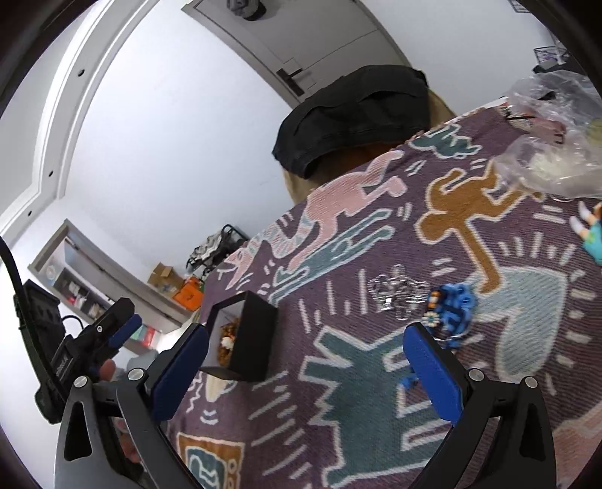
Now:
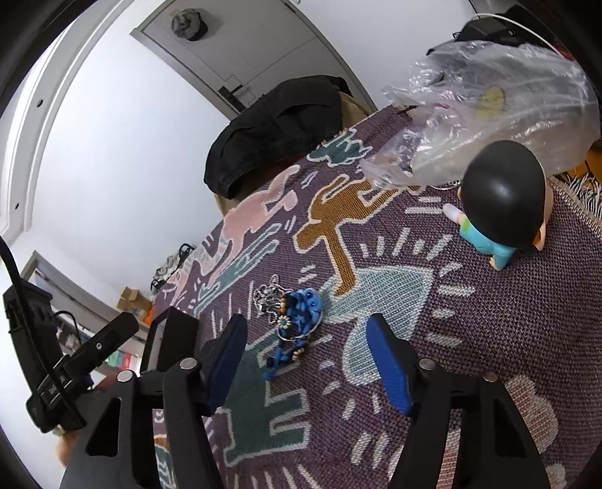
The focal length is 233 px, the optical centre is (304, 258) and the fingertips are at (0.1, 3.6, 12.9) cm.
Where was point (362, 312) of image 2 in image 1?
[512, 311]
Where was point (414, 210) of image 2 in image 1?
[541, 216]
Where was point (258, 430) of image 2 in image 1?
[382, 444]
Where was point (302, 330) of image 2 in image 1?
[455, 329]
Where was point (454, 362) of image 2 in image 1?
[586, 357]
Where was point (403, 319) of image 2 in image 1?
[549, 319]
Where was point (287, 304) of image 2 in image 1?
[438, 299]
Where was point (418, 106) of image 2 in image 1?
[536, 118]
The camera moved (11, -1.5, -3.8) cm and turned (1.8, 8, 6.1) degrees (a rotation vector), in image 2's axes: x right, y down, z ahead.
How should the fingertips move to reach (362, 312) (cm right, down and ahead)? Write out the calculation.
Same point in image 1: (512, 311)
Lens distortion: too large to triangulate
Estimated depth ≈ 19.3 cm
Right of the camera ≈ 5.0 cm
Down from the camera ≈ 4.7 cm
From the fingertips = (right, down, depth) - fingertips = (5.0, 4.7, 19.3) - (0.1, 3.6, 12.9) = (4.9, 1.1, 6.4) cm
Between the fingers? no
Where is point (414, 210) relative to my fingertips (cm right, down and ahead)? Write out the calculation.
Same point in image 1: (541, 216)
Lens distortion: too large to triangulate
Estimated depth ≈ 21.5 cm
Right of the camera ≈ 11.2 cm
Down from the camera ≈ -5.0 cm
From the fingertips = (right, down, depth) - fingertips = (11.2, -5.0, 21.5) - (0.1, 3.6, 12.9) = (11.1, -8.6, 8.6) cm
Between the fingers? no
